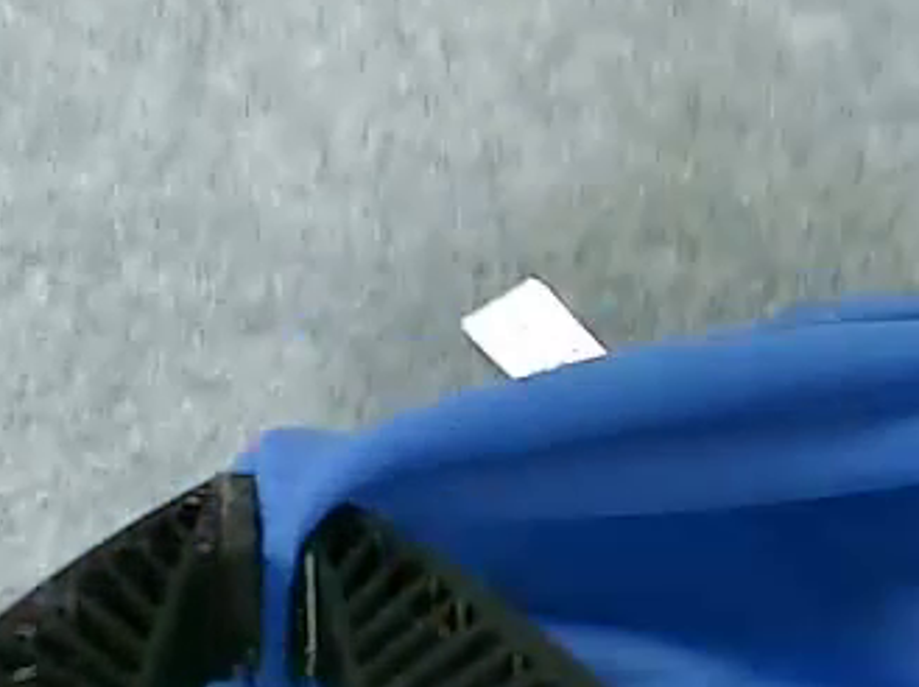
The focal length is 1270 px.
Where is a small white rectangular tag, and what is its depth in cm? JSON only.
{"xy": [526, 330], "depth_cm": 28.1}
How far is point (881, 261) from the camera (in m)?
0.29
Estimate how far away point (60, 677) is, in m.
0.10
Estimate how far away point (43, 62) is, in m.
0.29
